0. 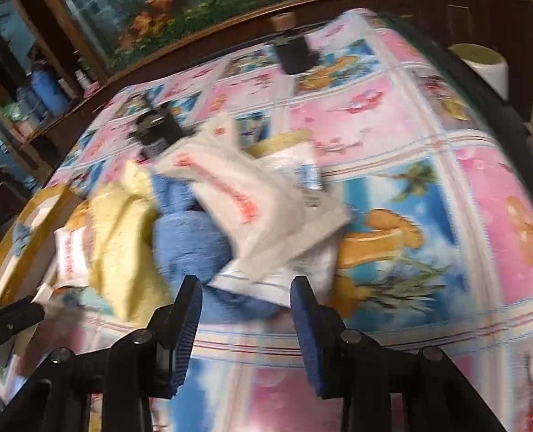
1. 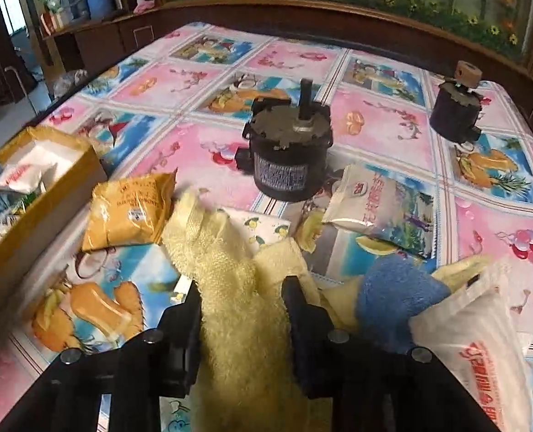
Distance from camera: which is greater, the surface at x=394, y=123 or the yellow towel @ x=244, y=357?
The surface at x=394, y=123.
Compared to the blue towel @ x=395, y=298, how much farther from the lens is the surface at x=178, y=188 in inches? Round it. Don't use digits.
Five inches.
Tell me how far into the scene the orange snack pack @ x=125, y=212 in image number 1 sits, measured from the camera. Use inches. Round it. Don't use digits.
Seven inches.
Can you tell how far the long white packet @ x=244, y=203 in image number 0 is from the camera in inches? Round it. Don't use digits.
Seven inches.
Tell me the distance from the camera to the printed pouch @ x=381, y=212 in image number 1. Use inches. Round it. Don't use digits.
Eight inches.
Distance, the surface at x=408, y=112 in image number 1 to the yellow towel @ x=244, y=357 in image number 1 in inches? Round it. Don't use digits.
Fourteen inches.
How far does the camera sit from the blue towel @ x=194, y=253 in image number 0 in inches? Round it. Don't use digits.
Seven inches.
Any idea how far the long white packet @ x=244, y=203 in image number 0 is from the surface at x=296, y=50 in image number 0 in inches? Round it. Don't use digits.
Twelve inches.
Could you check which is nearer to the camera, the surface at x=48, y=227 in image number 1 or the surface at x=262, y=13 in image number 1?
The surface at x=48, y=227 in image number 1.
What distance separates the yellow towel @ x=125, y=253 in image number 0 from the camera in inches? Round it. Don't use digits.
Seven inches.
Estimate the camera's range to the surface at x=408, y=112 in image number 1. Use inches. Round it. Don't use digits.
Thirteen inches.
